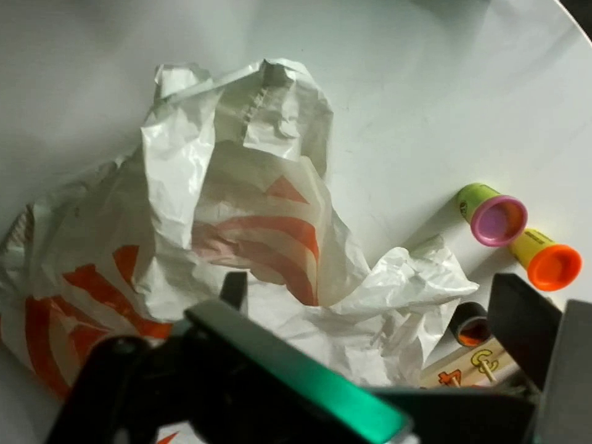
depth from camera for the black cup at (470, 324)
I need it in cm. 55.3 centimetres from the camera.
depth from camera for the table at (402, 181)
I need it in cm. 47.1 centimetres from the camera.
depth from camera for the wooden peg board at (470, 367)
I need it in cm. 60.9 centimetres from the camera.
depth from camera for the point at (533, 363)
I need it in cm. 13.7 centimetres from the camera.
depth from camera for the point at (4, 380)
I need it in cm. 52.7 centimetres from the camera.
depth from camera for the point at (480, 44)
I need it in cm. 41.2 centimetres from the camera.
